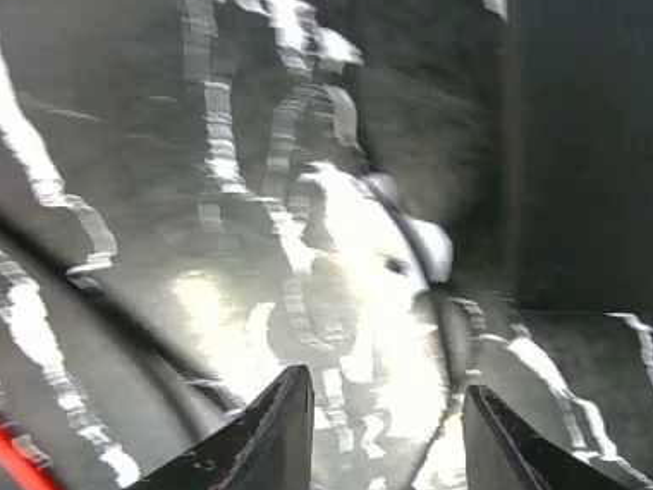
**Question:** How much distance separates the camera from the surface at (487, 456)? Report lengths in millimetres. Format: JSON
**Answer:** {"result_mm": 103}

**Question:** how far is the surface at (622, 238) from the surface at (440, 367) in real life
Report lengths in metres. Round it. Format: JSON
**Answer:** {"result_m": 0.07}

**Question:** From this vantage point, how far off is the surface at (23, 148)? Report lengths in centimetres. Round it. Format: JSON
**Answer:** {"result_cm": 20}

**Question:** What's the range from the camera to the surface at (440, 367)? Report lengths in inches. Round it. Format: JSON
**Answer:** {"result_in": 7}

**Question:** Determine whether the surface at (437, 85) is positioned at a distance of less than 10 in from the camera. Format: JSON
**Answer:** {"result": true}

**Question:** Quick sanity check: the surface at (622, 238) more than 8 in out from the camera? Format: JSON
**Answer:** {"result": false}

